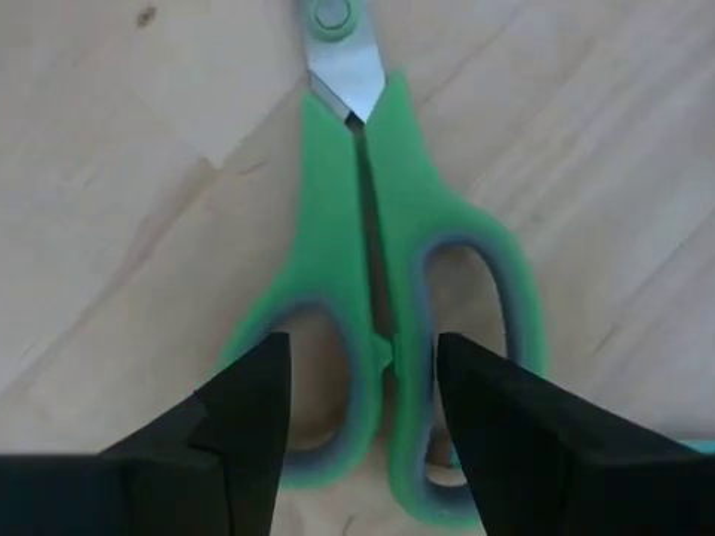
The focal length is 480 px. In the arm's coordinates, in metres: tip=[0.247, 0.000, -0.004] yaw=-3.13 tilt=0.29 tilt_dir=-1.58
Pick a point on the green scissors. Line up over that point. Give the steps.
Green scissors: pixel (429, 218)
Going straight down, the gripper lands at: (367, 356)
Offset right in the image ≈ 0.013 m
Offset up in the image ≈ 0.031 m
Image right, in the arm's axes = (cos(yaw), sin(yaw)) = (cos(-3.13), sin(-3.13)) = (-1.000, -0.012)
Image up, in the arm's axes = (-sin(yaw), cos(yaw)) = (0.012, -1.000)
Move = offset right × image right + offset up × image up = 0.013 × (-1.000, -0.012) + 0.031 × (0.012, -1.000) = (-0.013, -0.031) m
Target = tip + move = (0.247, 0.000) + (-0.013, -0.031) = (0.234, -0.031) m
Length of the move = √((-0.013)² + (-0.031)²) = 0.034 m
Lined up before moving (within 0.02 m)? 0.034 ≥ 0.02, so no
